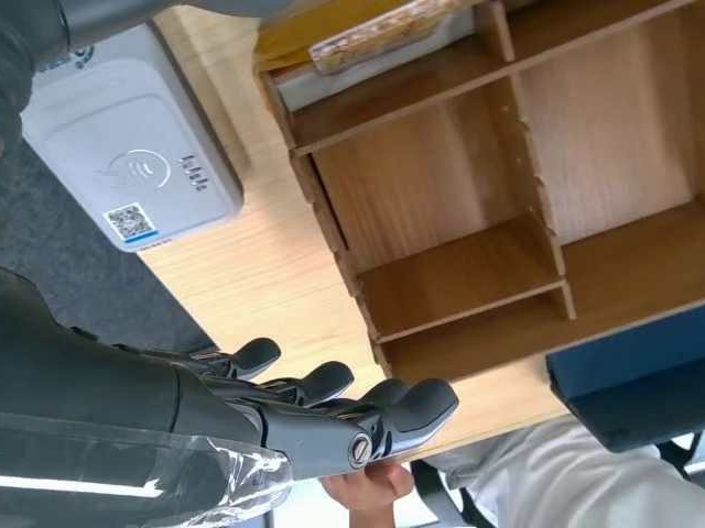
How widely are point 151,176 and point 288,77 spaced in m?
0.109

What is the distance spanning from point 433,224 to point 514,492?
726 millimetres

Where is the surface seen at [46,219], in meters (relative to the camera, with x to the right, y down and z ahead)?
(-0.744, -0.109, 1.111)

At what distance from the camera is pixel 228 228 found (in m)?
0.325

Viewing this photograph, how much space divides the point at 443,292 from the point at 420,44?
0.397ft

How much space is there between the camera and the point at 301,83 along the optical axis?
21.6 cm

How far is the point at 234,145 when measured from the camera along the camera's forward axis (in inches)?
11.28

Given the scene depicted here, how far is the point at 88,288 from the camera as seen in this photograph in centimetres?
127.2

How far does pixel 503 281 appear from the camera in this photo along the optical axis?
0.241 meters

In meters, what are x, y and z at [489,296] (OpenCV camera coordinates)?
(0.067, 0.016, 0.237)

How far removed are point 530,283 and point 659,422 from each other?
255 millimetres

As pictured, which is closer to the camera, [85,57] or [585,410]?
[85,57]

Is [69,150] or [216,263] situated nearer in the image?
[69,150]

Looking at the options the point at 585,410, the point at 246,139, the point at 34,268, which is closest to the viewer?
the point at 246,139

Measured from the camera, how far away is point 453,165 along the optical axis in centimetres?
25.7

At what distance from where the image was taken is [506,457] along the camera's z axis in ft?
2.828

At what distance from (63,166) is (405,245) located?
19.3 centimetres

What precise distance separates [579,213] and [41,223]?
1.230 metres

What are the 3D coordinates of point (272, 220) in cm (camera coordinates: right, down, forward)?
(-5.6, -3.0, 32.8)

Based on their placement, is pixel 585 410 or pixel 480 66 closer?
pixel 480 66

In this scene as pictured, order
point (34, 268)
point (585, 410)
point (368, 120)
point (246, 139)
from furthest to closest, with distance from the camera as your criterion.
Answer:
point (34, 268), point (585, 410), point (246, 139), point (368, 120)

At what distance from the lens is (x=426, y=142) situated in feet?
0.823

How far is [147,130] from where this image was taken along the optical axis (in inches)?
9.56
